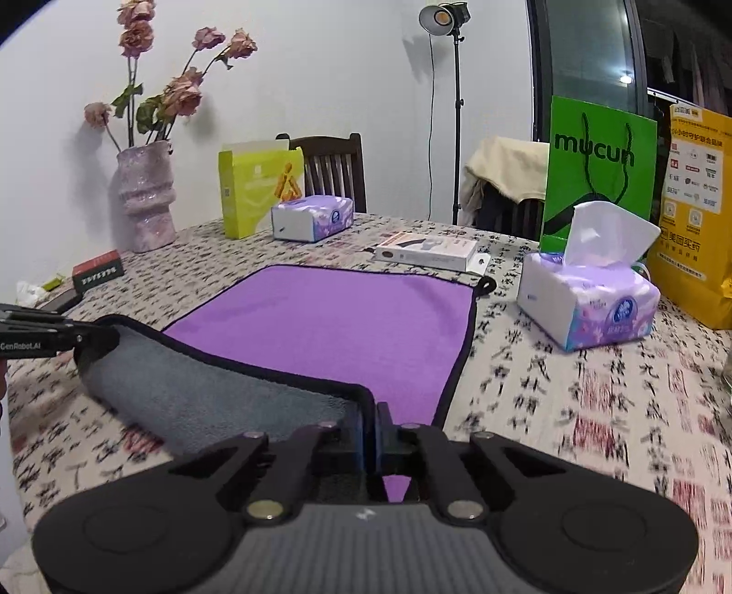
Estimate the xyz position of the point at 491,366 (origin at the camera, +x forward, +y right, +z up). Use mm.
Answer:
(263, 100, -31)

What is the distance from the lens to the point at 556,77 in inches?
52.21

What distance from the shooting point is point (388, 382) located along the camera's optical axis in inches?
9.60

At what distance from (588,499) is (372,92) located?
1.614m

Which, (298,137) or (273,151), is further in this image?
(298,137)

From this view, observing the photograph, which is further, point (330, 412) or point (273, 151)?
point (273, 151)

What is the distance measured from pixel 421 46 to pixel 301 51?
0.900 m

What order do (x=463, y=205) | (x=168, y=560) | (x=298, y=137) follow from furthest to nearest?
(x=463, y=205) > (x=298, y=137) > (x=168, y=560)

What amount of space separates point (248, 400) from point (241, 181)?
0.562 metres

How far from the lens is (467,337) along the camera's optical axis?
28.9 centimetres

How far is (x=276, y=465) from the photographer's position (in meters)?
0.071

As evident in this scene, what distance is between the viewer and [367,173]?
1.374 m

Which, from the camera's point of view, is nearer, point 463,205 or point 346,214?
point 346,214

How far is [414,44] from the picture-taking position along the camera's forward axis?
1345 millimetres

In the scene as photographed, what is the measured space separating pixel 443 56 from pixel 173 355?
194.3 centimetres

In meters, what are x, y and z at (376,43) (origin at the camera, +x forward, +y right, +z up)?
(1.154, 0.036, 1.322)

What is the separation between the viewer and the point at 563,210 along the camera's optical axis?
17.20 inches

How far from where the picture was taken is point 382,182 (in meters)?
1.479

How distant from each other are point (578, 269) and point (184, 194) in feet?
2.993

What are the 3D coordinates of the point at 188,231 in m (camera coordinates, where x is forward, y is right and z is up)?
(0.765, -0.466, 0.253)

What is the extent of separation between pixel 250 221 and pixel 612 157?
26.22 inches

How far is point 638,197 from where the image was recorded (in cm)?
34.3

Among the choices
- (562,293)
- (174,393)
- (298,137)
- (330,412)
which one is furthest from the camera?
(298,137)
